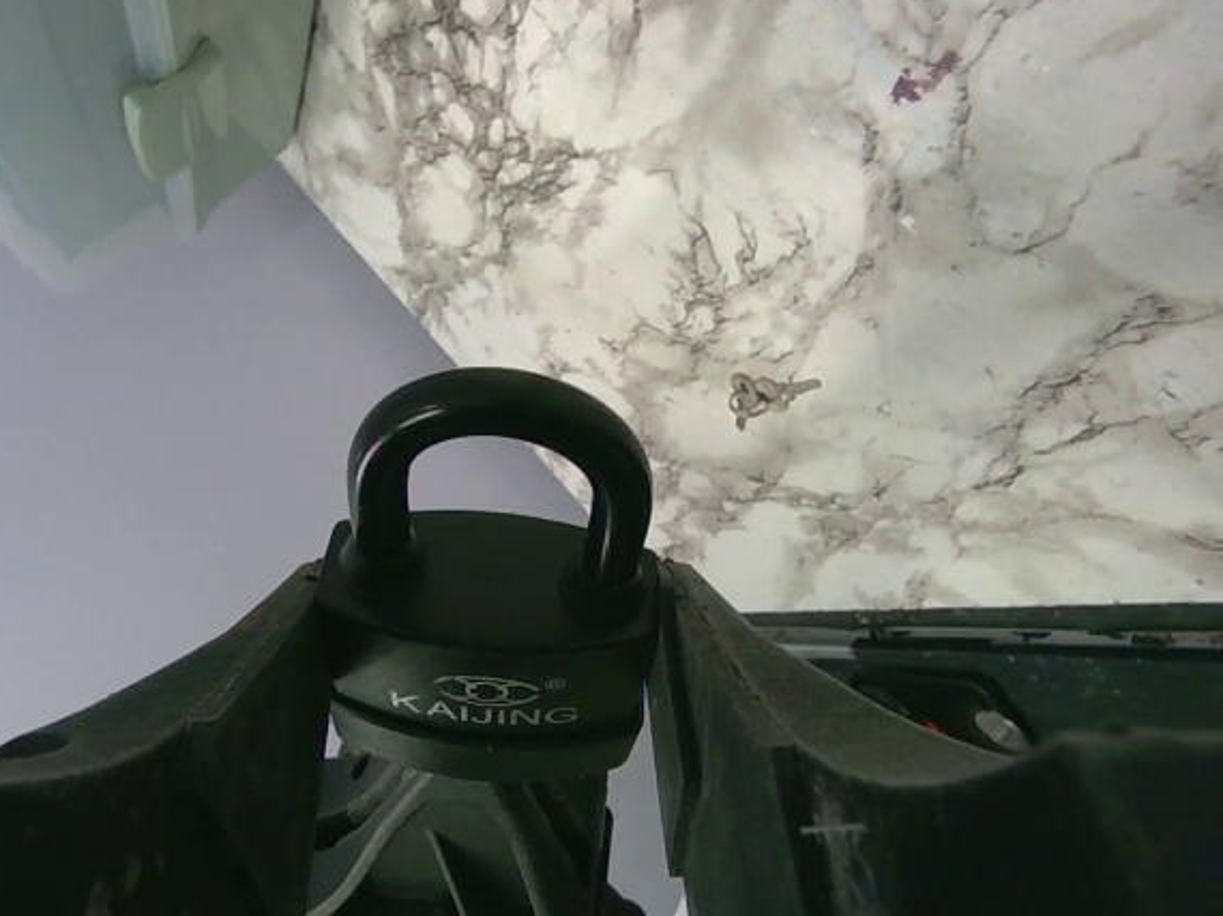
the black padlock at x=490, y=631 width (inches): 2
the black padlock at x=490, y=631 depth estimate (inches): 5
